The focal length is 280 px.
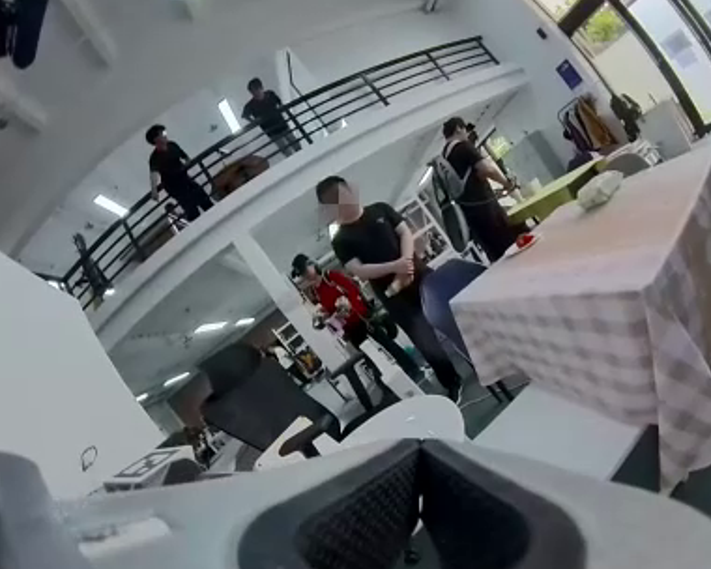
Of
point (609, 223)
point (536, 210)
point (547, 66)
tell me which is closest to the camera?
point (609, 223)

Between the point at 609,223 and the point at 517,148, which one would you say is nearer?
the point at 609,223

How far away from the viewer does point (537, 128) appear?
13.042 feet

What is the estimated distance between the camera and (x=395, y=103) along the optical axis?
3493mm

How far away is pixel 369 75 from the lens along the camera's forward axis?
3.751 meters

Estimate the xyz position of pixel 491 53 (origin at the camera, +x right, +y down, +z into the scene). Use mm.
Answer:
(2162, -4163, 3851)

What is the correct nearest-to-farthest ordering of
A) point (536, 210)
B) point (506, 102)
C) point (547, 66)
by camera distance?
point (536, 210) → point (547, 66) → point (506, 102)

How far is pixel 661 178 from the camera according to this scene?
0.432 metres

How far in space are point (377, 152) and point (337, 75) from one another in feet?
4.994

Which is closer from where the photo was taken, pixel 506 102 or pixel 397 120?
pixel 397 120

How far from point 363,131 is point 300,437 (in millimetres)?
3519

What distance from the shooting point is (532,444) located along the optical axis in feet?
1.634

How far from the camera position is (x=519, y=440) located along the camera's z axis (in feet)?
1.760

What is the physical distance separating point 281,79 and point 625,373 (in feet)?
16.494

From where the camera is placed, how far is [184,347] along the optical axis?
4998mm

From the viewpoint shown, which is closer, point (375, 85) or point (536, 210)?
point (536, 210)

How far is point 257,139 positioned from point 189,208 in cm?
124.0

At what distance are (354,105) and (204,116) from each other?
2.333m

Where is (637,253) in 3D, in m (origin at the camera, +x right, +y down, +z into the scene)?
(0.429, -0.055, 0.304)

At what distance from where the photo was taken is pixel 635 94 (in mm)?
2327

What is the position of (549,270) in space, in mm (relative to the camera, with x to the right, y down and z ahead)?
(413, -34, 518)

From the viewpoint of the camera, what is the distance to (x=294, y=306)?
3.195 m

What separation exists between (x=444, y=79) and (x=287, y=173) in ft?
9.510
